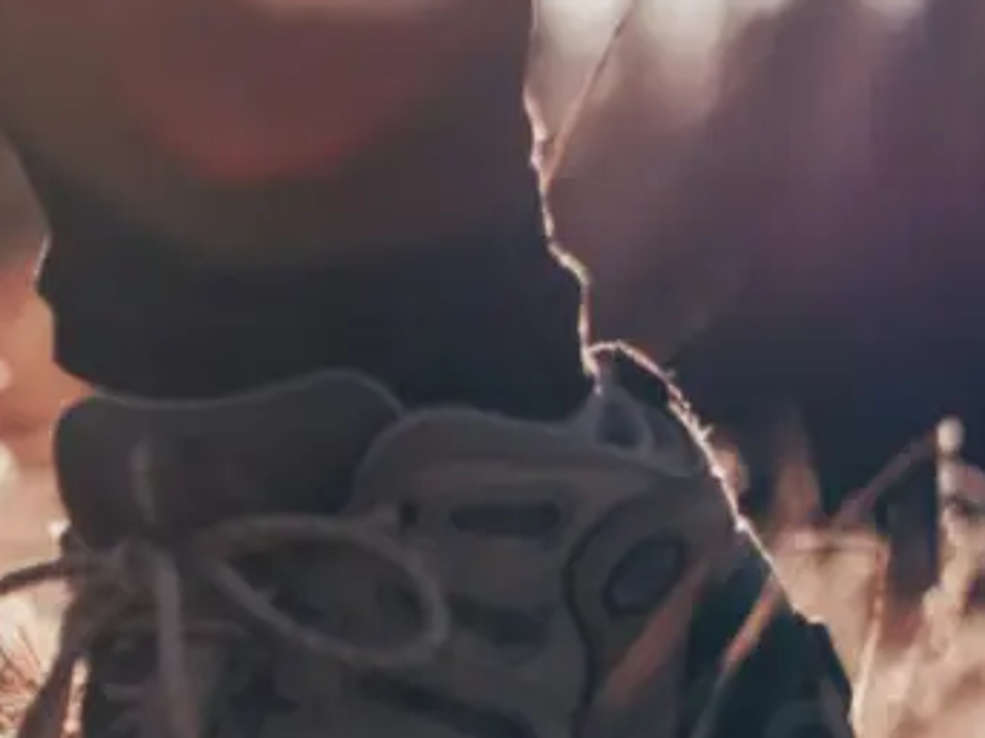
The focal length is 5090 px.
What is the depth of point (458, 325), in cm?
111.3
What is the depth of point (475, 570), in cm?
107.0
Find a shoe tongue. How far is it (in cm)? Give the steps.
Position in the image: (216, 458)
Edges: (58, 478), (394, 417)
Apparent size = sqrt((394 - 58)**2 + (478 - 417)**2) = 341 px
Real size ~ 7.4 cm
Depth = focal length * real size / apparent size = 5090 * 7.4 / 341 = 110.5 cm
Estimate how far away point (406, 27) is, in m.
1.111
